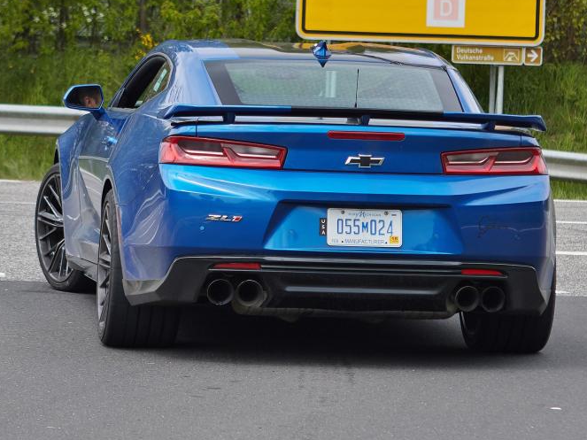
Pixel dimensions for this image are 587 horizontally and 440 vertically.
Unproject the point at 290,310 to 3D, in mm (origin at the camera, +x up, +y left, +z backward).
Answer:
(-375, 11, -13030)

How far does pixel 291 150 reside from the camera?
42.1 feet

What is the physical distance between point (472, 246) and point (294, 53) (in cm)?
238

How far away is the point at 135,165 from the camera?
1362 cm

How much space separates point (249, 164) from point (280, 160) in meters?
0.13

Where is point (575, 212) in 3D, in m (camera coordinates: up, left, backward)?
(0.08, -2.65, -29.53)

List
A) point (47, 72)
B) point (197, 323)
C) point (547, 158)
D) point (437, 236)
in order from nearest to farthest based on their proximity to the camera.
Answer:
point (437, 236)
point (197, 323)
point (547, 158)
point (47, 72)

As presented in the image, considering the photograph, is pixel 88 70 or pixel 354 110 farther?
pixel 88 70

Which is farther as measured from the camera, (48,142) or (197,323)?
(48,142)

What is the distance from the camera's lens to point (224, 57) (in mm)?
14661

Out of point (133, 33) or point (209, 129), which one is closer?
point (209, 129)

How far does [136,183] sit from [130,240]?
0.86 feet

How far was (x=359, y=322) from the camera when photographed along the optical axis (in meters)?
16.1

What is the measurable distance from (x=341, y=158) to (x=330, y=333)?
8.61 feet

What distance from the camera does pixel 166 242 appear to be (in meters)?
12.9

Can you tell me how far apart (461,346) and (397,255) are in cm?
207

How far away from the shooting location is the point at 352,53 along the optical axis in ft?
49.8

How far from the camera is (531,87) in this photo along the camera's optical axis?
44818 mm

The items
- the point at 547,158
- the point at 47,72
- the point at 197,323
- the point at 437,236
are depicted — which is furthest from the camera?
the point at 47,72

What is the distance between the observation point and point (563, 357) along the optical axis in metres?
14.3

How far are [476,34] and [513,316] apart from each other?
73.2ft

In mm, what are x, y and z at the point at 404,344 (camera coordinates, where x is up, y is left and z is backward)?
(-591, -524, -14866)

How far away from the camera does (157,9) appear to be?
49572 millimetres
